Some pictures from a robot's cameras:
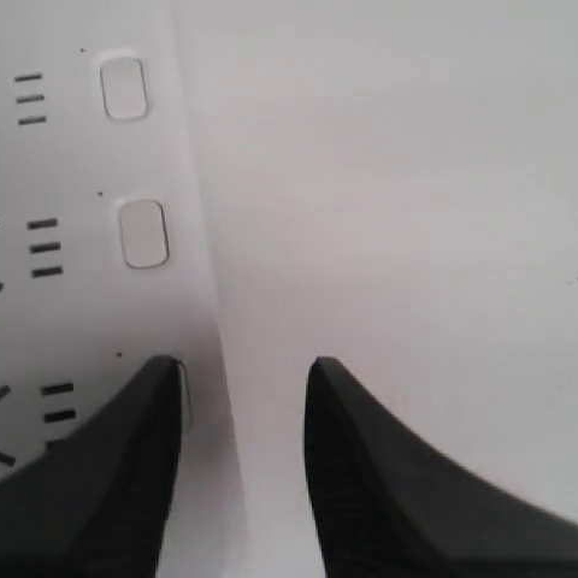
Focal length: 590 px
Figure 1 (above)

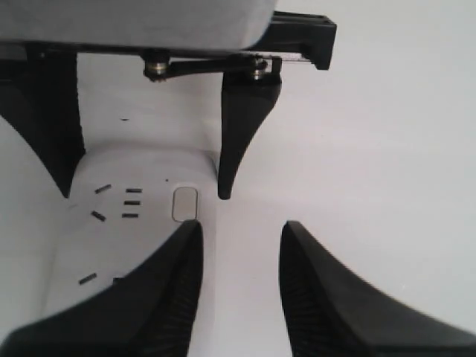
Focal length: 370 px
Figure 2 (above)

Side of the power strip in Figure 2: left.
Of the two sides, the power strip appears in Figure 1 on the left.
